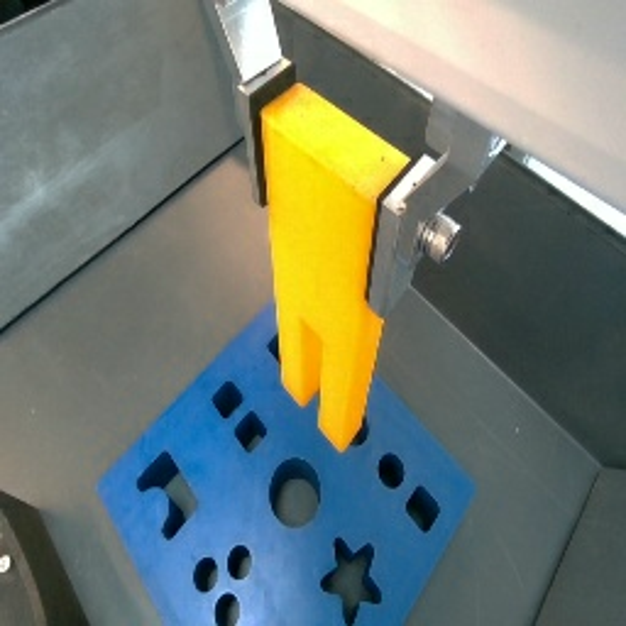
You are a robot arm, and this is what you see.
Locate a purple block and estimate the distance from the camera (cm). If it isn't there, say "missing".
missing

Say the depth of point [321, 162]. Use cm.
11.8 centimeters

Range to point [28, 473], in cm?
36.7 centimeters

